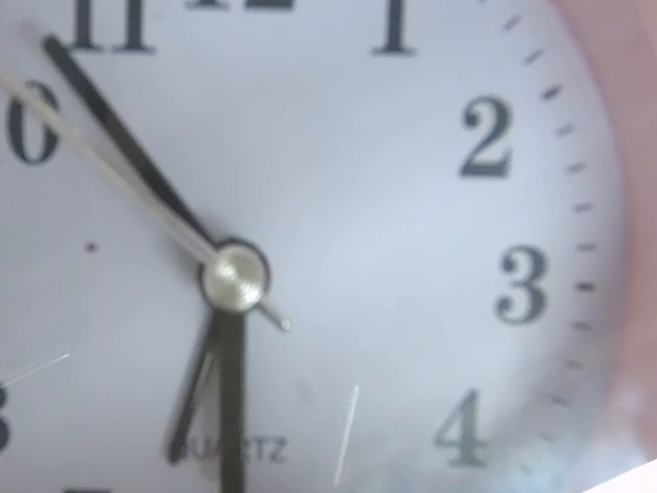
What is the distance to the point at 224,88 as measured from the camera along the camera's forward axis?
0.069m

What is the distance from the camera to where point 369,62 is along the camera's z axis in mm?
70

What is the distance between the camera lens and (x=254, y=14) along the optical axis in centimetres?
6.9

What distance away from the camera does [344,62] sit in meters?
0.070

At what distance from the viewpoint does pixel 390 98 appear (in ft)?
0.232

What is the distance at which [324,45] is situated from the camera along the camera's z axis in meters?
0.070

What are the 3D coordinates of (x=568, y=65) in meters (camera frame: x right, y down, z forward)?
(0.022, -0.016, 0.070)

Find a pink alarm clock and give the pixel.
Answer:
[227,256]

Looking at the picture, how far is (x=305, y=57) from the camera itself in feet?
0.229

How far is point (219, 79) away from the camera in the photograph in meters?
0.069
